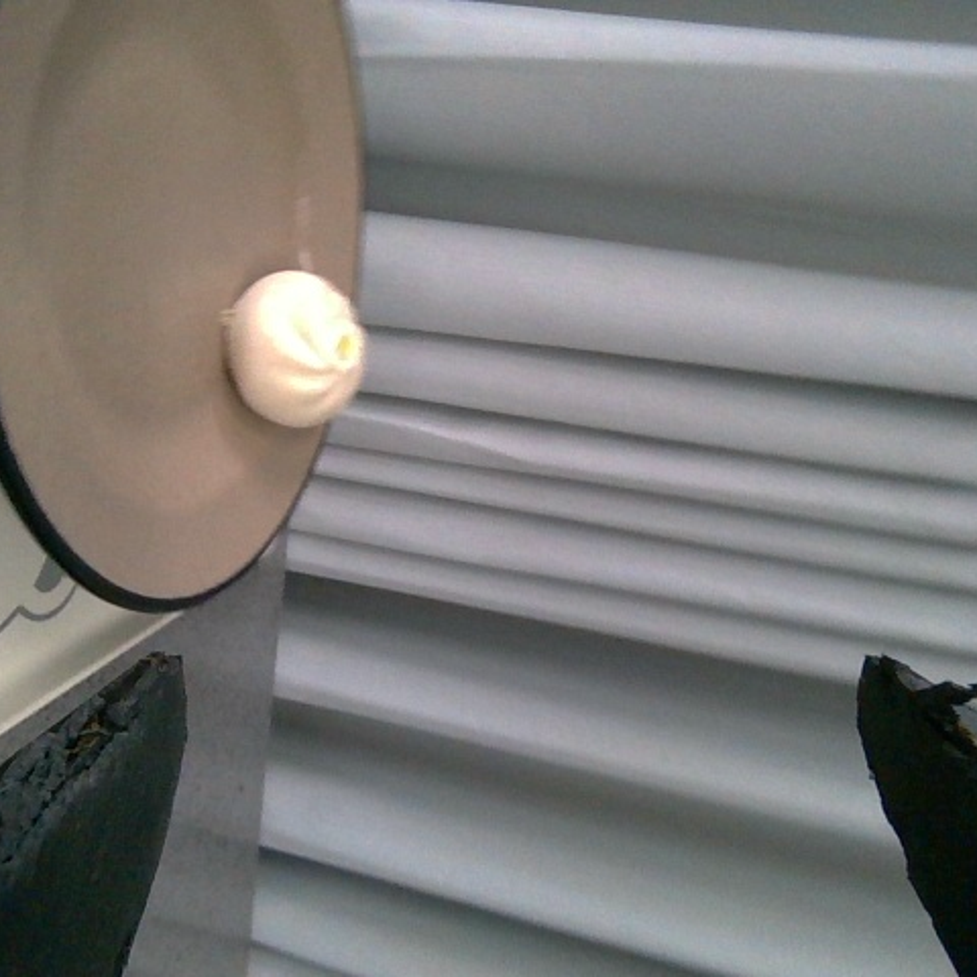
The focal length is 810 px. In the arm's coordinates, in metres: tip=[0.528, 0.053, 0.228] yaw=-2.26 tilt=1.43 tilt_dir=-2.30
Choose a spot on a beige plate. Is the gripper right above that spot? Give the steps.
Beige plate: pixel (151, 153)
Spot straight below the gripper: left of the image
Error right in the image ≈ 0.180 m
Error up in the image ≈ 0.028 m
Image right, in the arm's axes = (cos(yaw), sin(yaw)) = (cos(-2.26), sin(-2.26)) = (-0.636, -0.772)
Image up, in the arm's axes = (-sin(yaw), cos(yaw)) = (0.772, -0.636)
Move = error right · image right + error up · image up = 0.180 · (-0.636, -0.772) + 0.028 · (0.772, -0.636) = (-0.093, -0.157) m
Goal = tip + move = (0.528, 0.053) + (-0.093, -0.157) = (0.435, -0.104) m
Length of the move = √((-0.093)² + (-0.157)²) = 0.182 m
Lined up (within 0.02 m)? 0.182 ≥ 0.02, so no
